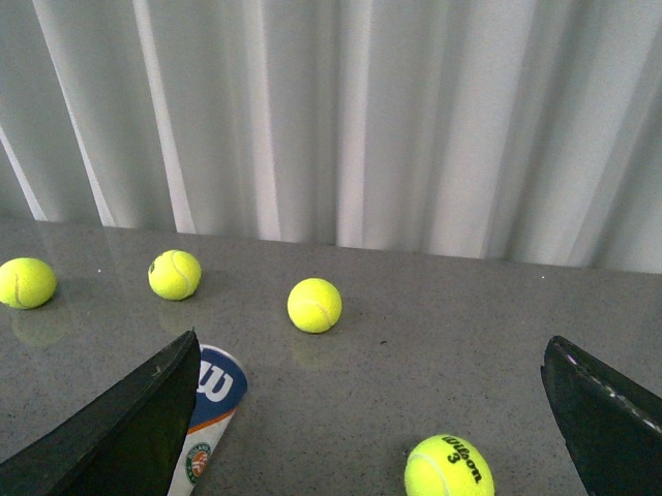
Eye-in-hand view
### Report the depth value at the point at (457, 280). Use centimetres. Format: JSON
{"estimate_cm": 62.7}

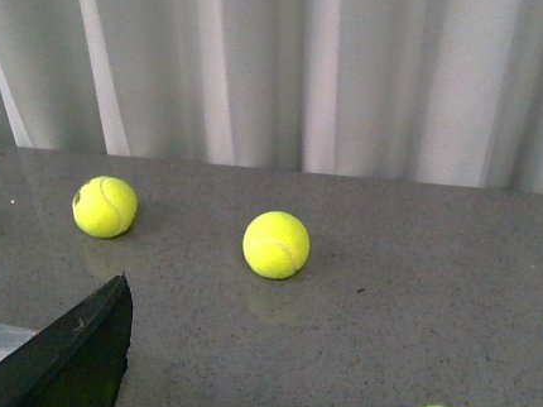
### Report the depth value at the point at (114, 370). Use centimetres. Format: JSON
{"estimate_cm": 9.5}

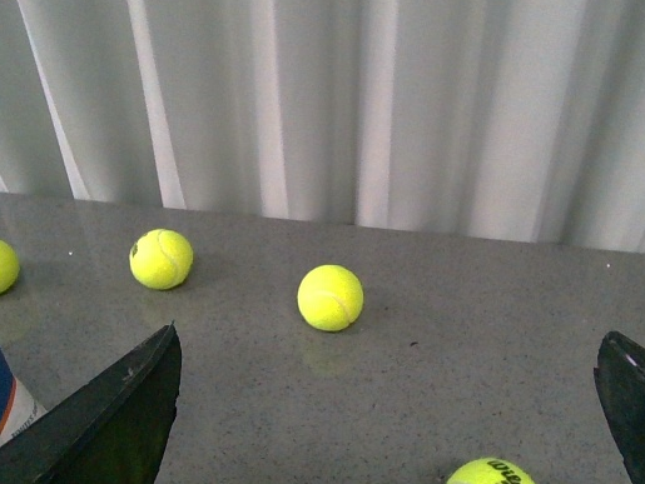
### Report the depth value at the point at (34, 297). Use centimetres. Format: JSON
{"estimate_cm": 56.7}

